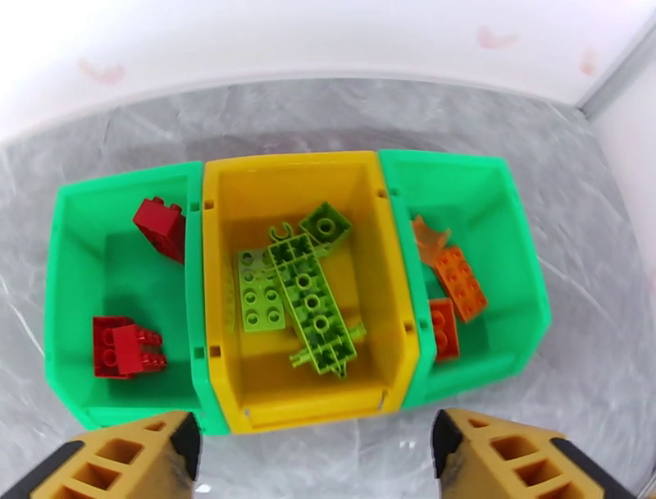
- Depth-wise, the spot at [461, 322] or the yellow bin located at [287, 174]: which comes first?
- the yellow bin located at [287, 174]
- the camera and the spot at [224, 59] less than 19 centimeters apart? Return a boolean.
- false
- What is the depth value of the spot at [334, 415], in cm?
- approximately 21.8 centimeters
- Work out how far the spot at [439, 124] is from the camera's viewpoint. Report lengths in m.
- approximately 0.353 meters
